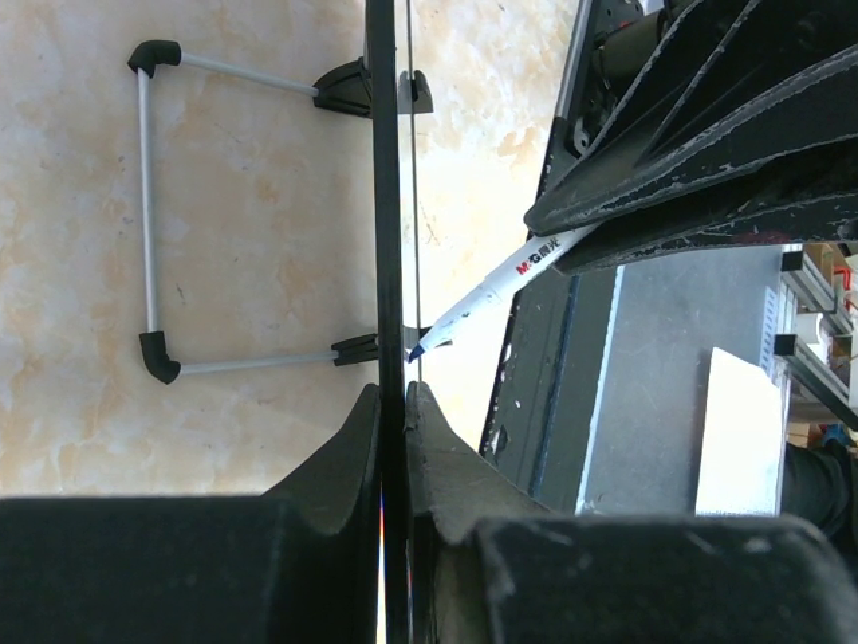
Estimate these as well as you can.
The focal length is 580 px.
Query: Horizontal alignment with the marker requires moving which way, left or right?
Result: Pretty sure it's right.
